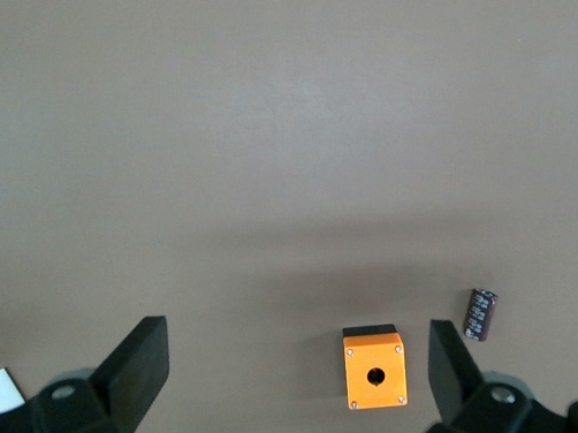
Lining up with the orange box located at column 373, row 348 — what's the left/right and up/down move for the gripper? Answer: right by 6.5 centimeters; down by 20.2 centimeters
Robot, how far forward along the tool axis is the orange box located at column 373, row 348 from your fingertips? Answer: 35.6 centimeters
